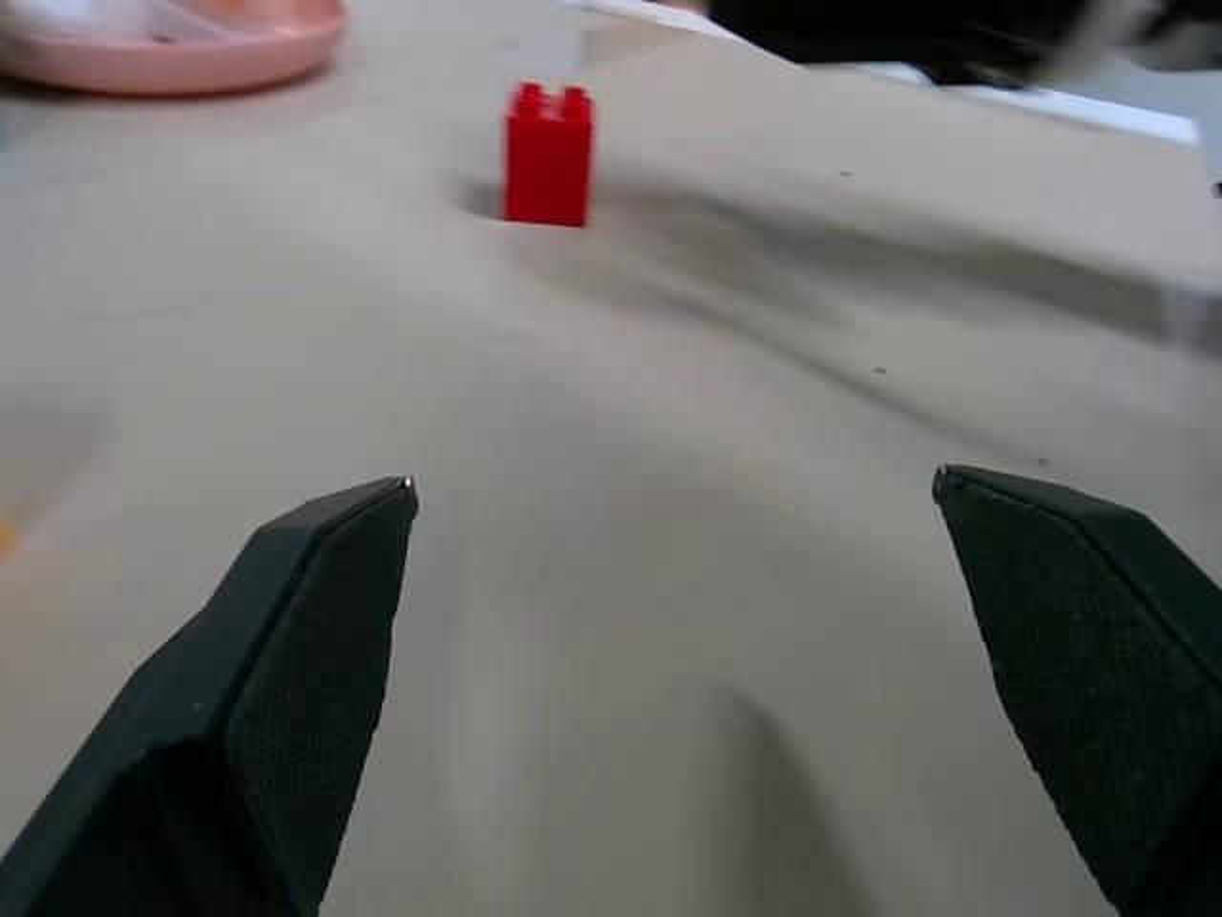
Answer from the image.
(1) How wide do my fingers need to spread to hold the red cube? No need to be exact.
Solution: 3 cm
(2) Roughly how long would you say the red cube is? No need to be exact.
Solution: 4 cm
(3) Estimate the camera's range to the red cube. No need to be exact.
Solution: 25 cm
